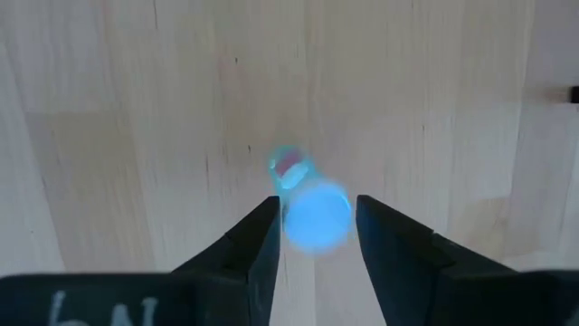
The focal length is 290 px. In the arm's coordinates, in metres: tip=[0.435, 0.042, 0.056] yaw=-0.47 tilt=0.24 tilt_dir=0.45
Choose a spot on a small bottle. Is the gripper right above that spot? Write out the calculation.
Small bottle: pixel (317, 207)
Going straight down, the gripper lands at: (316, 209)
Offset right in the picture ~ -0.001 m
Offset up in the picture ~ 0.002 m
Picture right, in the arm's axes = (cos(yaw), sin(yaw)) = (cos(-0.47), sin(-0.47)) = (0.892, -0.453)
Picture up, in the arm's axes = (-sin(yaw), cos(yaw)) = (0.453, 0.892)
Move = offset right * picture right + offset up * picture up = -0.001 * (0.892, -0.453) + 0.002 * (0.453, 0.892) = (0.000, 0.002) m
New position = tip + move = (0.435, 0.042) + (0.000, 0.002) = (0.435, 0.044) m
Length of the move = sqrt(0.000**2 + 0.002**2) = 0.002 m
Lined up (within 0.02 m)? 0.002 < 0.02, so yes
